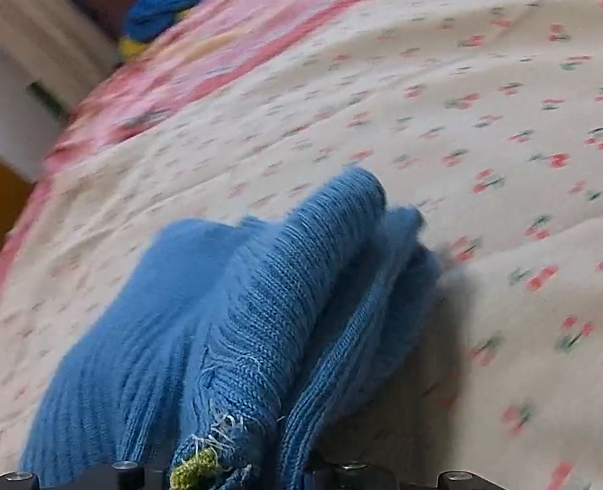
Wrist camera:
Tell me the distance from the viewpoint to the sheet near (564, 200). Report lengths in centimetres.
20.2 centimetres

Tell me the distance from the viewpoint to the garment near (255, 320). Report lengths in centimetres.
12.6 centimetres

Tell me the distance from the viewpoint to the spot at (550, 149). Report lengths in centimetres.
22.8 centimetres

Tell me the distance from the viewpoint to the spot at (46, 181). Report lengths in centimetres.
101.7 centimetres

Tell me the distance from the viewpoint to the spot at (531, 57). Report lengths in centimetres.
28.1 centimetres

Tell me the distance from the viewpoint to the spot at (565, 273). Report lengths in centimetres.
17.6 centimetres

